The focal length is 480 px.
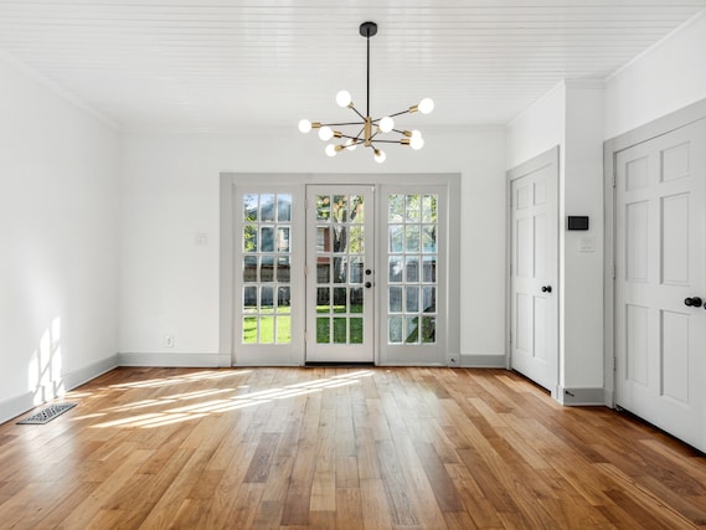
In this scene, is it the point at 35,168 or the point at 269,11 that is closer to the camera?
the point at 269,11

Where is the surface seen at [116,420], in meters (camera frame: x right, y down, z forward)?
(-1.79, 1.17, 3.53)

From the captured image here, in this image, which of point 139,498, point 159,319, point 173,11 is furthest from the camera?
point 159,319

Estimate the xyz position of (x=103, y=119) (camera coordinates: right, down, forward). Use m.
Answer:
(-2.64, -1.54, 4.95)

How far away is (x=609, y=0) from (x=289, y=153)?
3.39 m

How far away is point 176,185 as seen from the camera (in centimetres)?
533

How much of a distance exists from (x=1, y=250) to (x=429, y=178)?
4084mm

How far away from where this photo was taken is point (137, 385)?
4527 mm

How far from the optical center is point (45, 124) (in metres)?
3.98

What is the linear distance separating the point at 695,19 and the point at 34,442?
5043mm

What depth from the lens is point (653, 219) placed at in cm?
351

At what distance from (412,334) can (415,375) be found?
58cm

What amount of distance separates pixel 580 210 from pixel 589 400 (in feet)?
5.25

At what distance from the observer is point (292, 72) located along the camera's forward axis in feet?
12.5

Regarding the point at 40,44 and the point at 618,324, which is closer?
the point at 40,44

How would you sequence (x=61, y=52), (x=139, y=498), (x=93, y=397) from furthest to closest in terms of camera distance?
(x=93, y=397) → (x=61, y=52) → (x=139, y=498)

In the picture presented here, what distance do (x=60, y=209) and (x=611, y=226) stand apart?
15.6 feet

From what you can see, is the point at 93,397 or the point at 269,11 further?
the point at 93,397

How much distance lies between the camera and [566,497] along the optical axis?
245 cm

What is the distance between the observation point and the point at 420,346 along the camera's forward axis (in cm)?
547

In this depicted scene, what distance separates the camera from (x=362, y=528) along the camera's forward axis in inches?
83.6

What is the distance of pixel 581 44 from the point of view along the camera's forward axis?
343 cm

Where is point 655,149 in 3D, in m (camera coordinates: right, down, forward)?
(2.16, -0.83, 3.48)
